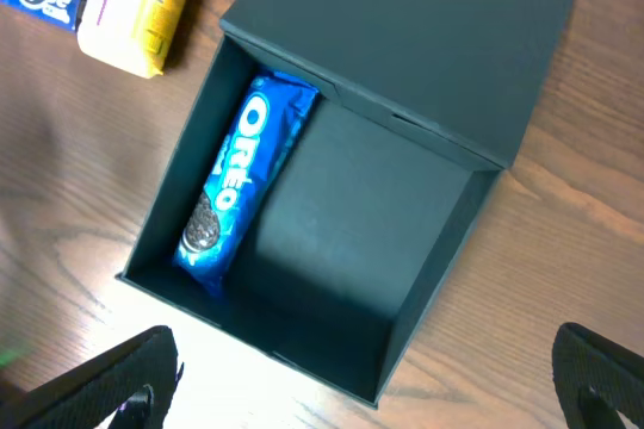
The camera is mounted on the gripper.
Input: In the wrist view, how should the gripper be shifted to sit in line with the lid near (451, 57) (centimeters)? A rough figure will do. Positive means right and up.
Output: (6, 6)
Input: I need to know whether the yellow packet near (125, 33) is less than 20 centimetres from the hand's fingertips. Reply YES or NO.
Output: NO
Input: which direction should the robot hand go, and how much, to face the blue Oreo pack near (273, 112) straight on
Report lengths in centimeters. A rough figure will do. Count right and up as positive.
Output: (-6, 2)
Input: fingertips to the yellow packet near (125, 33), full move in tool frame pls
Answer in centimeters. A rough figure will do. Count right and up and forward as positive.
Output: (-17, 7, 23)
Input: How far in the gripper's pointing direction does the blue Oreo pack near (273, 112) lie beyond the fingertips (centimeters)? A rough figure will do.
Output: 22
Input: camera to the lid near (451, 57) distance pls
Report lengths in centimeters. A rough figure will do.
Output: 25
